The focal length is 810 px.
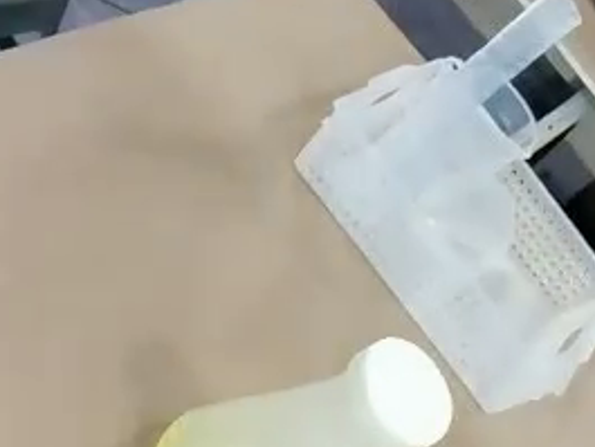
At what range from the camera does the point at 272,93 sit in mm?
700

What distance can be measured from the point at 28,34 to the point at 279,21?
64.5cm

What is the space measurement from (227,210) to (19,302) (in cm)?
18.8

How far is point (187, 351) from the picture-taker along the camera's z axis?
49.7 cm

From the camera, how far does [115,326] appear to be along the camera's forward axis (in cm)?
47.5

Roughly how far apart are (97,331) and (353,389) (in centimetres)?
19.1

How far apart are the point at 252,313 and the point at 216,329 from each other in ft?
0.114

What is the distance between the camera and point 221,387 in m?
0.498

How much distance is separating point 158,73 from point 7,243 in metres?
0.216

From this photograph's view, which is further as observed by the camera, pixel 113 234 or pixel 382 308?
pixel 382 308

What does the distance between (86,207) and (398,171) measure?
0.248 meters

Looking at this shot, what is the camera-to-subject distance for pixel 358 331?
23.67 inches

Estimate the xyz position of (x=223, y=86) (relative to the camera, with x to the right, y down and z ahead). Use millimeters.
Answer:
(-62, -113, 665)

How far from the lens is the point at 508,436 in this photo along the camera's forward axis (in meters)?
0.642

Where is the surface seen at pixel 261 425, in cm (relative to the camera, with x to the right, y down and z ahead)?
(-1.8, 9.5, 37.5)

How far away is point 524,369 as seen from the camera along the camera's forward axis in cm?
59.9

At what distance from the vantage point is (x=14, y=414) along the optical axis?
0.405 meters

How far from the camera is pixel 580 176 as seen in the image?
10.175 ft

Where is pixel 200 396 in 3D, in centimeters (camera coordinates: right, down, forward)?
(-6.0, 10.4, 48.5)

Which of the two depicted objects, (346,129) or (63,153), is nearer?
(63,153)
